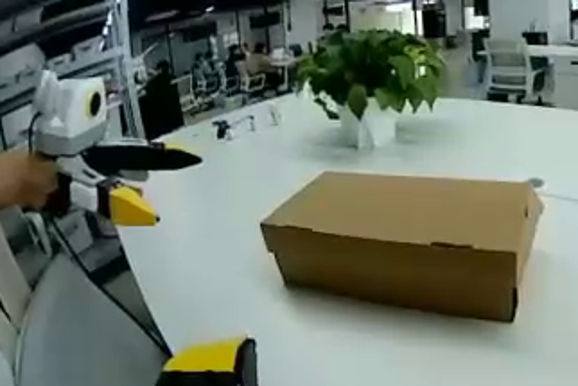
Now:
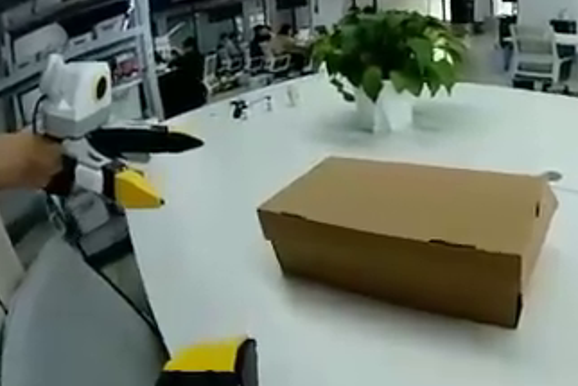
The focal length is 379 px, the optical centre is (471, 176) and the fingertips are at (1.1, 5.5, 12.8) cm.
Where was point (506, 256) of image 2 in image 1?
[502, 254]
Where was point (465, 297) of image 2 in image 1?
[463, 295]
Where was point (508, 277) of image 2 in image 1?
[504, 273]
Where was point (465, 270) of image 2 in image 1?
[462, 270]
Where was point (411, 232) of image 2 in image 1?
[411, 237]
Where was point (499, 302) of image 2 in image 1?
[496, 298]
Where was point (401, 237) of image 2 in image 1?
[401, 242]
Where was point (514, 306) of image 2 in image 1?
[510, 301]
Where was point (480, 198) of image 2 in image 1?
[472, 204]
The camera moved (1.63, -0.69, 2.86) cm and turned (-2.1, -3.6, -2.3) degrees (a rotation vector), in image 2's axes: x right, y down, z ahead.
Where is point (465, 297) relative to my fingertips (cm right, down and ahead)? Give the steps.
Match in image 1: (463, 295)
Lens distortion: small
With the camera's turn undone = (463, 295) rotated by (2.1, 3.6, 2.3) degrees = (482, 280)
Shift in x = 482 - 465 = 17 px
Pixels from centre = 482 - 471 = 11 px
Depth = (focal length * move right - pixels from centre * move ahead) / shift = (379 * 1.63 - 11 * 2.86) / 17 = (617.77 - 31.46) / 17 = 586.31 / 17 = 34.5 cm
Right of the camera ≈ -0.5 cm
Down from the camera ≈ 11.4 cm
From the fingertips = (right, down, depth) - fingertips = (-0.5, 11.4, 34.5) - (1.1, 5.5, 12.8) = (-1.6, 5.9, 21.7) cm
Between the fingers? no
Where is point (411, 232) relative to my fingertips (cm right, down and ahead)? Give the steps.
Match in image 1: (411, 237)
Lens distortion: small
With the camera's turn undone = (411, 237) rotated by (2.1, 3.6, 2.3) degrees = (433, 220)
Shift in x = 433 - 411 = 22 px
Pixels from centre = 433 - 471 = -38 px
Depth = (focal length * move right - pixels from centre * move ahead) / shift = (379 * 1.63 - (-38) * 2.86) / 22 = (617.77 - (-108.68)) / 22 = 726.45 / 22 = 33.0 cm
Right of the camera = (x - centre x) * depth / focal length = (411 - 471) * 33.0 / 379 = -5.2 cm
Down from the camera = (y - centre y) * depth / focal length = (232 - 176) * 33.0 / 379 = 4.9 cm
From the fingertips = (right, down, depth) - fingertips = (-5.2, 4.9, 33.0) - (1.1, 5.5, 12.8) = (-6.3, -0.6, 20.2) cm
Between the fingers? no
